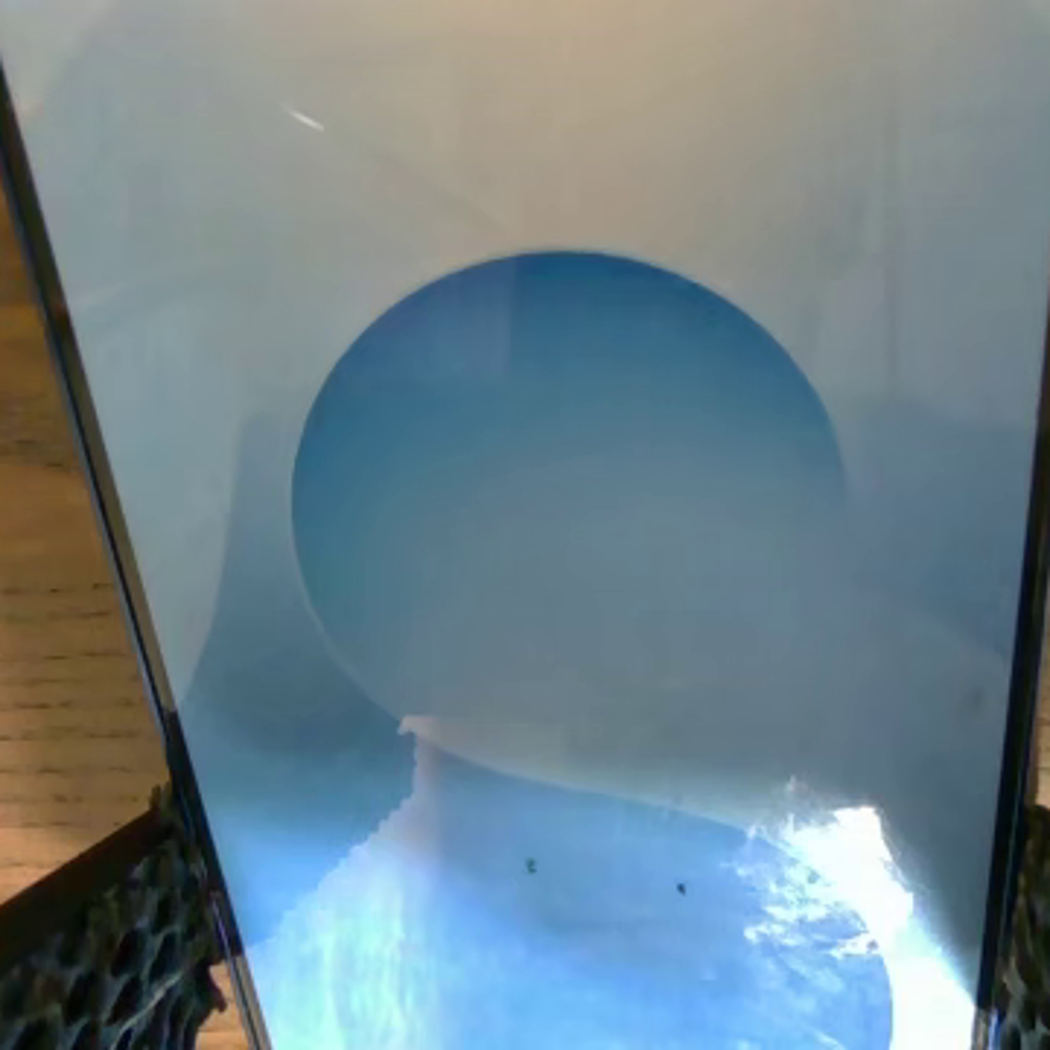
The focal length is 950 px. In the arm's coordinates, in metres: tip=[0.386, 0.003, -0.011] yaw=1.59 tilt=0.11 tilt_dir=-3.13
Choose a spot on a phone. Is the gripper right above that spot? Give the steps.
Phone: at (561, 293)
Spot straight below the gripper: (602, 861)
Offset right in the image: about -0.004 m
Offset up in the image: about 0.056 m
Image right, in the arm's axes = (cos(yaw), sin(yaw)) = (cos(1.59), sin(1.59)) = (-0.019, 1.000)
Image up, in the arm's axes = (-sin(yaw), cos(yaw)) = (-1.000, -0.019)
Move = offset right * image right + offset up * image up = -0.004 * (-0.019, 1.000) + 0.056 * (-1.000, -0.019) = (-0.056, -0.005) m
Target = tip + move = (0.386, 0.003) + (-0.056, -0.005) = (0.330, -0.002) m
Length of the move = sqrt((-0.056)^2 + (-0.005)^2) = 0.056 m
Lined up (within 0.02 m)? 0.056 >= 0.02, so no
